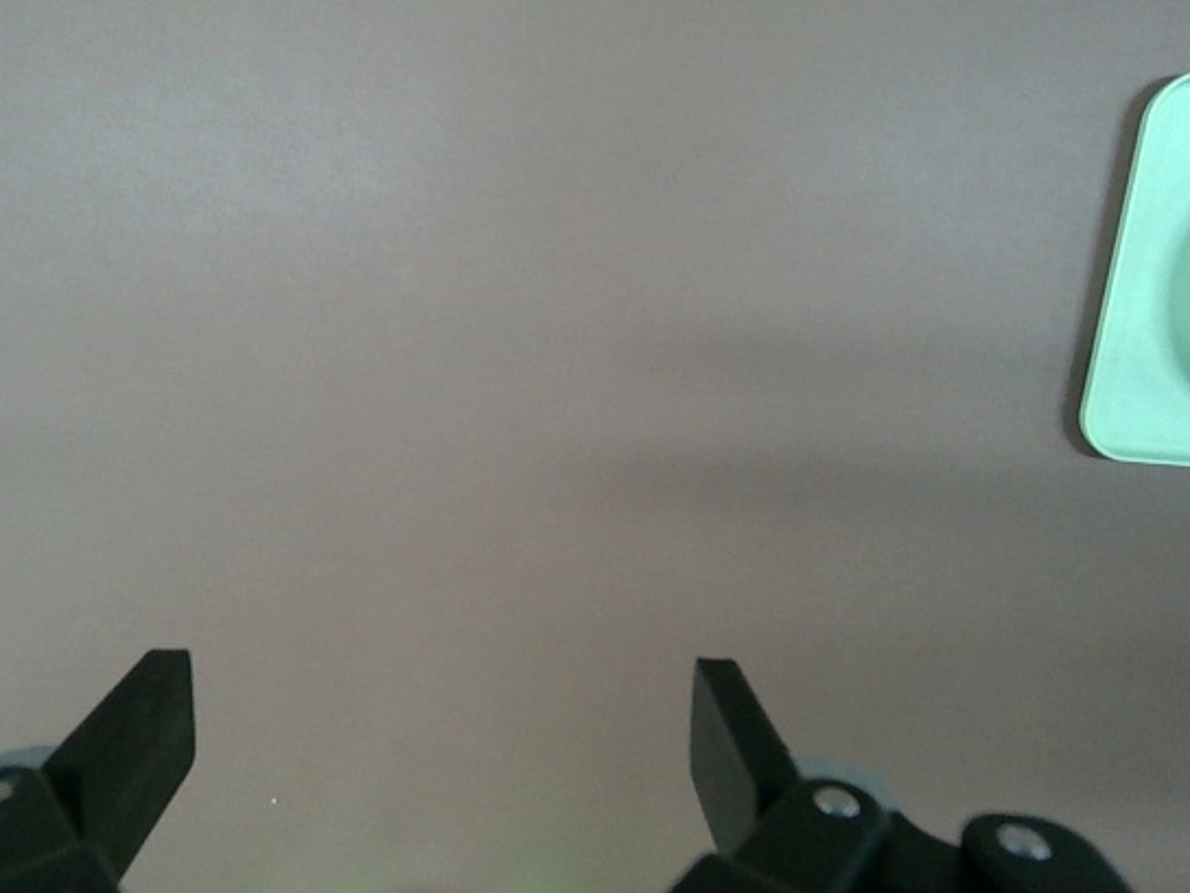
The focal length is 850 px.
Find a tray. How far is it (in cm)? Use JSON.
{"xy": [1142, 290], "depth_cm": 58.7}
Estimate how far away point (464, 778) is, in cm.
66.4
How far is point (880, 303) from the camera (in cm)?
59.7
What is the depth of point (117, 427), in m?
0.624
